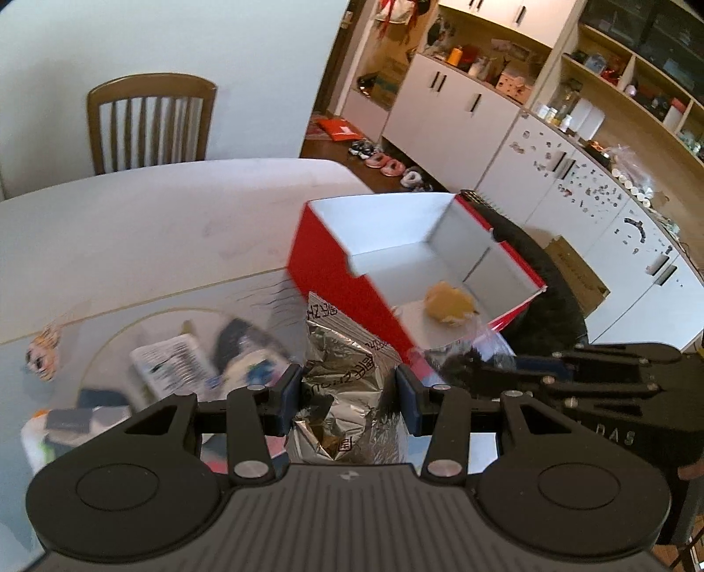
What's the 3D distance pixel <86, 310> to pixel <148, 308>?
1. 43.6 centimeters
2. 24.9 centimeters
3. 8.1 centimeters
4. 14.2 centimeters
3
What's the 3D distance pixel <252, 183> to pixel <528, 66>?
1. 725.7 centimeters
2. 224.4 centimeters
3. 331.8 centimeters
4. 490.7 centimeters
2
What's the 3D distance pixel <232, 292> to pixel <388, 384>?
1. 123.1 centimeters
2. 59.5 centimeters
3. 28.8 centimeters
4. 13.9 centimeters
3
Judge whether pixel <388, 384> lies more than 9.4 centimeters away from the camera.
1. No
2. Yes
2
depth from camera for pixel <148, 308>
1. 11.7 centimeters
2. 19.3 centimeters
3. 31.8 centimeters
3
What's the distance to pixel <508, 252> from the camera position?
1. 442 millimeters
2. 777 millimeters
1
